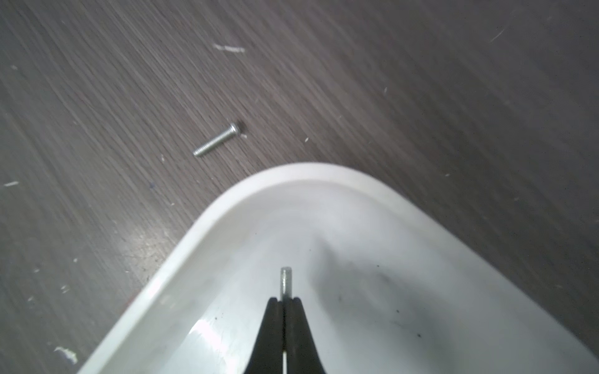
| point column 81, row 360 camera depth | 12.2 cm |
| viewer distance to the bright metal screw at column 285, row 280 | 9.8 cm |
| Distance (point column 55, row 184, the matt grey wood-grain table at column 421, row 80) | 24.4 cm |
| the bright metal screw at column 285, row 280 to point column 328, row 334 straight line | 5.2 cm |
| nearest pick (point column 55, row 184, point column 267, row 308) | Point column 267, row 308 |
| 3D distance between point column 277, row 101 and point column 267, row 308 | 11.1 cm |
